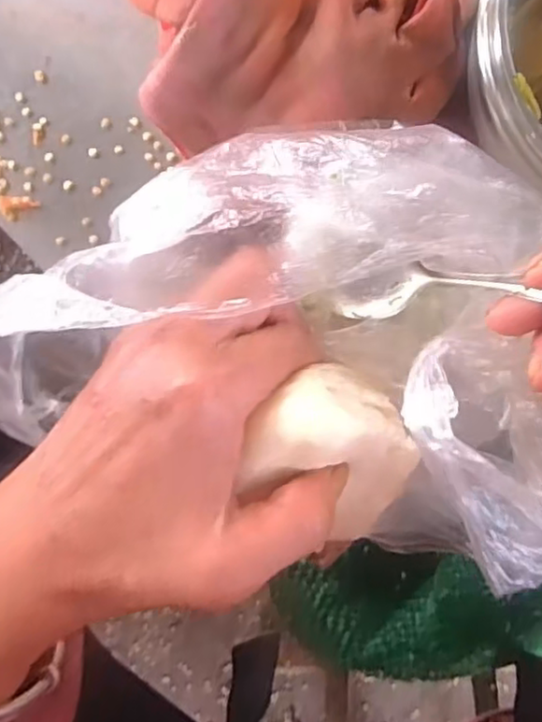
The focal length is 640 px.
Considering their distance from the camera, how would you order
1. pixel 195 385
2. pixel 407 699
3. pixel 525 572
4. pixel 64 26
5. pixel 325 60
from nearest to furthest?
pixel 525 572 < pixel 195 385 < pixel 325 60 < pixel 64 26 < pixel 407 699

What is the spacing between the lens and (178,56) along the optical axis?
0.273 m

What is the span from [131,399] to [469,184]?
0.131 metres

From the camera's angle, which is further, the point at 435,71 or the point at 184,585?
the point at 435,71

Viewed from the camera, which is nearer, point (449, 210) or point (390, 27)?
point (449, 210)

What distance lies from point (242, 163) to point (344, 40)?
80mm

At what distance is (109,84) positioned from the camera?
35.3 cm

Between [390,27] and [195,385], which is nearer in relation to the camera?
[195,385]

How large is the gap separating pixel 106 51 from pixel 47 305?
184 mm

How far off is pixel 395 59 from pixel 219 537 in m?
0.199

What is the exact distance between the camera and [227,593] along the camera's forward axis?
0.228 m

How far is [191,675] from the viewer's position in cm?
82.5

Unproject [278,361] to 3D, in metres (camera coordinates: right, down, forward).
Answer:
(0.005, -0.003, 0.244)

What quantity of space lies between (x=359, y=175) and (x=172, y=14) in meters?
0.129

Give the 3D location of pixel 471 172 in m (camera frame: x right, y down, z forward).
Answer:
(0.069, -0.066, 0.207)

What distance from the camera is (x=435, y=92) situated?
27.2cm

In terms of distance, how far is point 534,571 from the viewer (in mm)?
200

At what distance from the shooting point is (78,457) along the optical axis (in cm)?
23.7

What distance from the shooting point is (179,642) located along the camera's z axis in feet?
2.720

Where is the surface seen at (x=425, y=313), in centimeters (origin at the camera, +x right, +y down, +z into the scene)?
(6.9, -2.2, 27.9)

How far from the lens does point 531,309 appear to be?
218 millimetres

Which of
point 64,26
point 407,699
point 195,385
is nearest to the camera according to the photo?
point 195,385

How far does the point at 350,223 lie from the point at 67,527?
0.130 m
